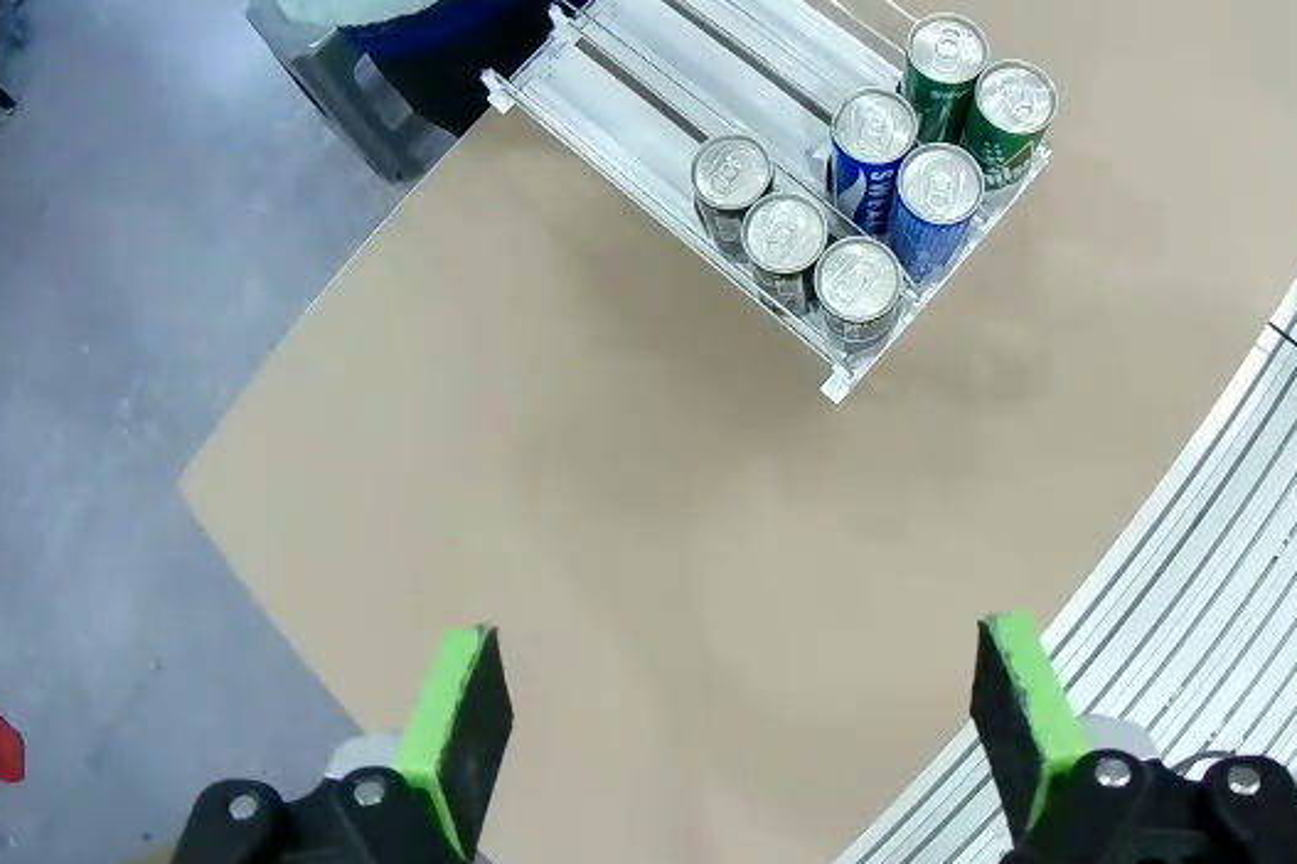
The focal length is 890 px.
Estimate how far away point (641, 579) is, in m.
0.618
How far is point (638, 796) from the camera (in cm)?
58.8
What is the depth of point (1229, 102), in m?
0.644
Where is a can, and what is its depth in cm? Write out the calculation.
Position in the image: (943, 180)
Edges: (897, 201), (969, 225)
Size in the image = √((969 − 897)² + (225 − 201)²) = 76 px
Physical size ≈ 4.5 cm
Distance = focal length × physical size ÷ size in the image = 890 × 4.5 ÷ 76 = 52.7 cm
